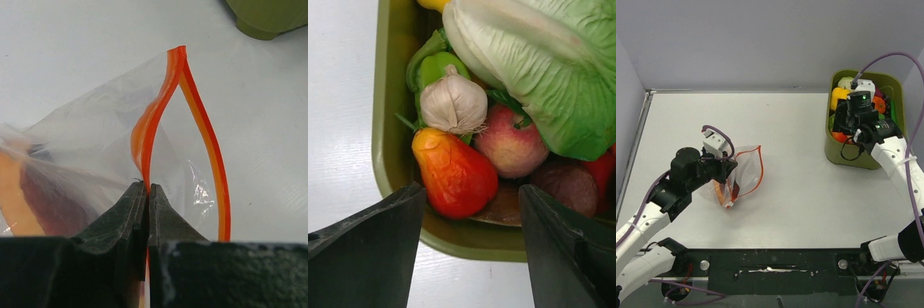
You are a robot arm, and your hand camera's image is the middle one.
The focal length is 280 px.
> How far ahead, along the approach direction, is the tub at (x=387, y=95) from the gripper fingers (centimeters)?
That'd be 6.9 cm.
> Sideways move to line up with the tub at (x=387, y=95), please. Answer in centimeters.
Something like 5.8 cm left.
